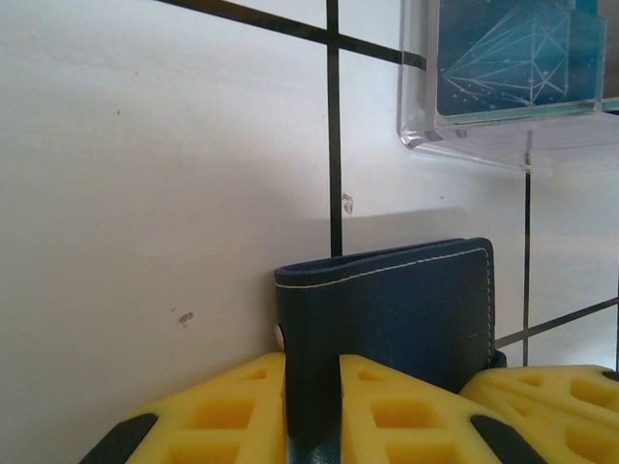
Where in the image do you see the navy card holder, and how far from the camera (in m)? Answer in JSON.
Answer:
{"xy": [406, 300], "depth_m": 0.101}

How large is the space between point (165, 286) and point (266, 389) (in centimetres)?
3.0

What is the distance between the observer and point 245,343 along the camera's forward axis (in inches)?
3.62

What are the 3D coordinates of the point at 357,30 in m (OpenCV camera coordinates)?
(0.014, -0.057, 0.106)

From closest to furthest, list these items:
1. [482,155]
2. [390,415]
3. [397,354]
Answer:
[390,415] < [397,354] < [482,155]

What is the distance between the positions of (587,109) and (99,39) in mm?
108

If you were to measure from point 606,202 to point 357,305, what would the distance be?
0.186 meters

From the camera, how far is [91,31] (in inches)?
2.83

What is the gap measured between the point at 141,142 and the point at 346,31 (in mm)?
64

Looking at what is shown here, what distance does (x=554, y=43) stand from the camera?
95 millimetres

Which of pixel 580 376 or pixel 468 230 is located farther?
pixel 468 230

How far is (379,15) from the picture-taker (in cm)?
11.0

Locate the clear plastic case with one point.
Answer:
[513, 87]

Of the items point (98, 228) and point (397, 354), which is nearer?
point (98, 228)

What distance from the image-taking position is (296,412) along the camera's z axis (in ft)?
0.286

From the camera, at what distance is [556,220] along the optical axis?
0.564 feet

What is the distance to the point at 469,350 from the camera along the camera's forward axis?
0.116 metres

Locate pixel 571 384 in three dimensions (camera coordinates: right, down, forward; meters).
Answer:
(0.070, 0.040, 0.100)

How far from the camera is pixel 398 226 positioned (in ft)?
0.387
